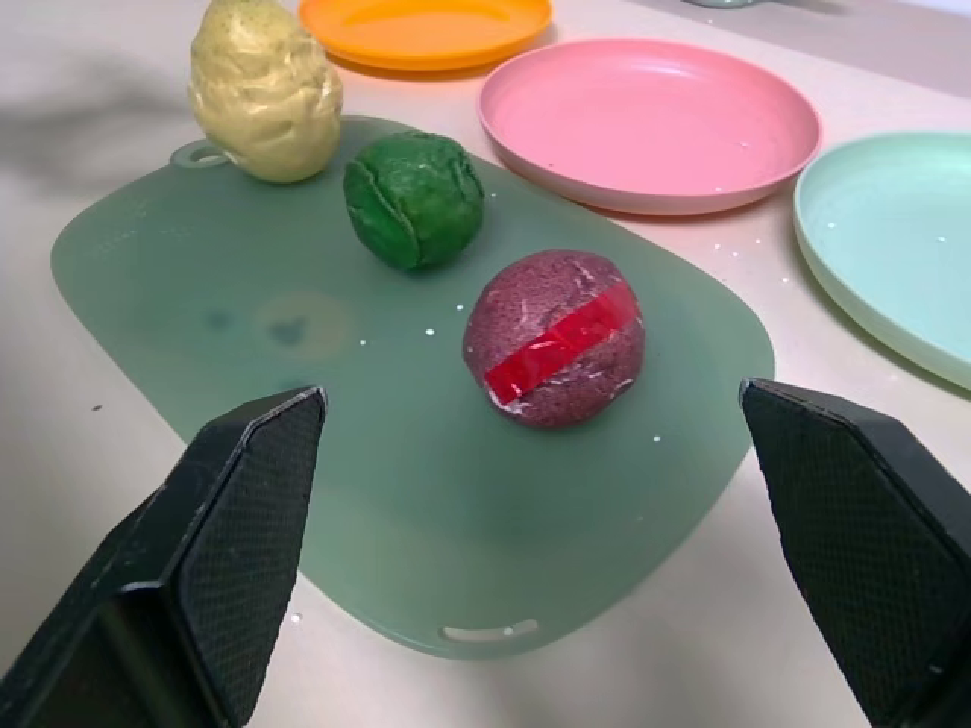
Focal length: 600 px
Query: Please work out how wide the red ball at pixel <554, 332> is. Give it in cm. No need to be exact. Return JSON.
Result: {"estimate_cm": 6}
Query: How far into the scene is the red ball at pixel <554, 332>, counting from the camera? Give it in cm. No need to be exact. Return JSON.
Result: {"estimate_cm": 18}
